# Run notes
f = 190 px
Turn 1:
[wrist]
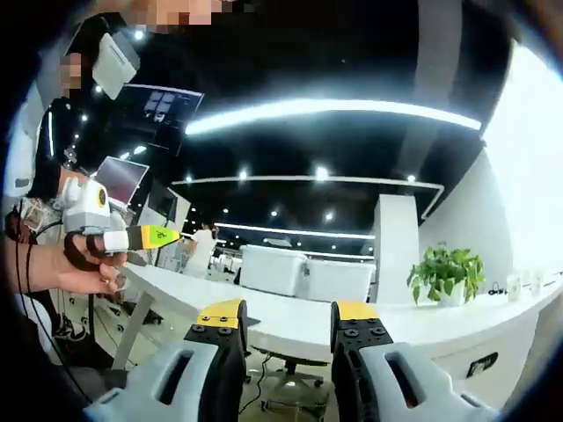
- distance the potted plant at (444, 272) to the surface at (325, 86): 2.37 metres
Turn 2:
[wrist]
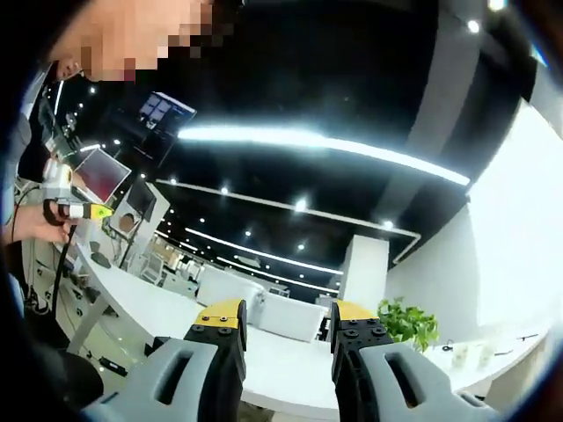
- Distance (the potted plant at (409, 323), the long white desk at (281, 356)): 0.57 metres
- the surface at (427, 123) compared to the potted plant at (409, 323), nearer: the potted plant at (409, 323)
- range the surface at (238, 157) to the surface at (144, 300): 2.99 metres
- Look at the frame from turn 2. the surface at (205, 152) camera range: 3.15 metres
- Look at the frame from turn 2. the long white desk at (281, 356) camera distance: 0.44 metres
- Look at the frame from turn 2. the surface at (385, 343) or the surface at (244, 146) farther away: the surface at (244, 146)
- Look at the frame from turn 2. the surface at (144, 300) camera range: 0.39 metres
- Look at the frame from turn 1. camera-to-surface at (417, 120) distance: 1.96 metres
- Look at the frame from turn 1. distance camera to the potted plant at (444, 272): 0.58 metres
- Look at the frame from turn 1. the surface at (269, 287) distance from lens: 1.08 metres
